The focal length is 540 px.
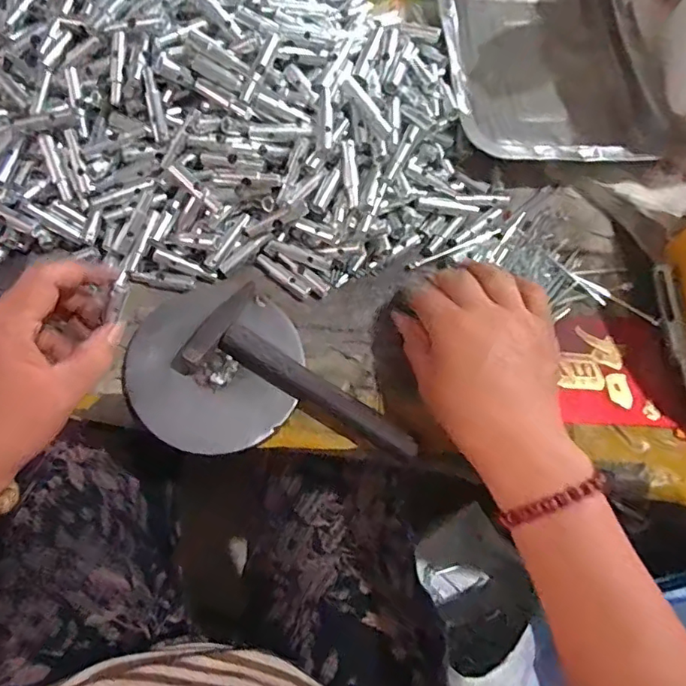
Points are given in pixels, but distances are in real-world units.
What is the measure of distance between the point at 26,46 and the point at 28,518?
1.289 feet

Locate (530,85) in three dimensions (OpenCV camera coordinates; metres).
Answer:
(0.171, -0.240, 0.529)

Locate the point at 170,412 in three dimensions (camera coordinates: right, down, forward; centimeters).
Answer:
(-12.2, 4.9, 37.0)

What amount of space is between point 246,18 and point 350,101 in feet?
0.320

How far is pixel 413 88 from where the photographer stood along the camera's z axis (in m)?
0.450

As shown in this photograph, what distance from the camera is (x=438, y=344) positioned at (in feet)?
1.194

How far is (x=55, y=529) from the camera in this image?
431 millimetres

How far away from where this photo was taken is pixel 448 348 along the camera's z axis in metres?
0.360

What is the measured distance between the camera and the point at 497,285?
0.371 metres

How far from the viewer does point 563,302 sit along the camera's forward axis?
447 mm

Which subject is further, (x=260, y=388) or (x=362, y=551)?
(x=362, y=551)

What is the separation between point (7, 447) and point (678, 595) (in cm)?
74.3

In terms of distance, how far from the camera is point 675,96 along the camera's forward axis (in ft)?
1.677

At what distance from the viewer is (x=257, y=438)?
14.77 inches

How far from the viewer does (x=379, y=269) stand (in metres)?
0.445

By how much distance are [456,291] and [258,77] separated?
0.210 meters

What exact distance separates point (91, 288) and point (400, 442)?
23.2 cm

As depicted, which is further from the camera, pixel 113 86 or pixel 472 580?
pixel 472 580

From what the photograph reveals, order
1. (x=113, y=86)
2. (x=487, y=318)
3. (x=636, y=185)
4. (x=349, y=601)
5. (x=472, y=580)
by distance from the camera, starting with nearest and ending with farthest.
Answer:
1. (x=487, y=318)
2. (x=113, y=86)
3. (x=349, y=601)
4. (x=636, y=185)
5. (x=472, y=580)

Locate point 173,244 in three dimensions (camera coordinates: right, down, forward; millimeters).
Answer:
(-135, -78, 417)

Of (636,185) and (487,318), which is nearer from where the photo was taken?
(487,318)

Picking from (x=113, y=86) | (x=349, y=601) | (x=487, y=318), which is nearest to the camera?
(x=487, y=318)

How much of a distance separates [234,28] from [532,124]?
10.82 inches
